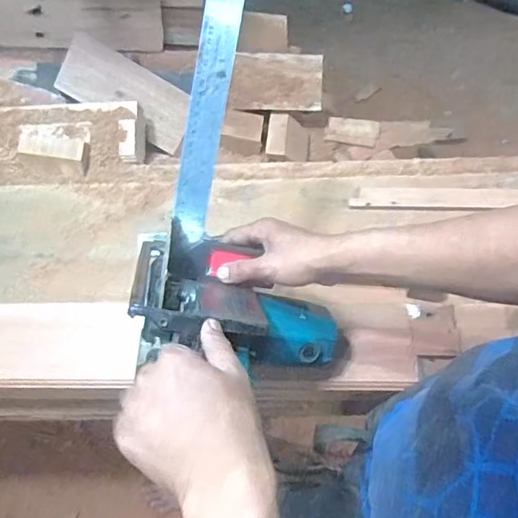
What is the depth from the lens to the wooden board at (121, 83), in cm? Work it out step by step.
Edges: (65, 58), (185, 127)
True size parallel to the image plane ≈ 25.5 cm
Size in the image = √((185 − 65)² + (127 − 58)²) = 138 px
Focal length ≈ 510 px
Depth = focal length × true size / size in the image = 510 × 25.5 / 138 = 94.2 cm
